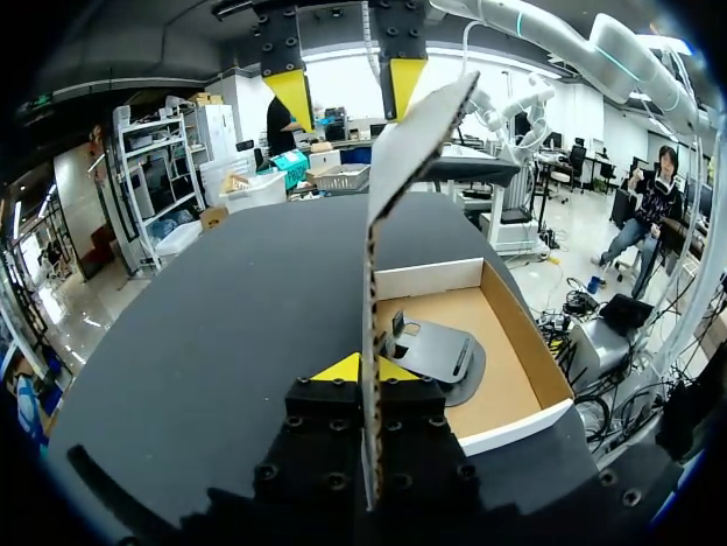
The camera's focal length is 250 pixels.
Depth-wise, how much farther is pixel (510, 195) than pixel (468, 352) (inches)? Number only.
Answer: 55.7
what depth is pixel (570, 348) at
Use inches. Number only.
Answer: 27.0
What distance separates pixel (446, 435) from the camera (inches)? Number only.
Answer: 2.5
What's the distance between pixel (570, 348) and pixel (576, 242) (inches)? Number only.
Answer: 75.1
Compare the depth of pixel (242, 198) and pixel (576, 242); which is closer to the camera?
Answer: pixel (242, 198)
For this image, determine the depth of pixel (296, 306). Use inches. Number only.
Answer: 11.4
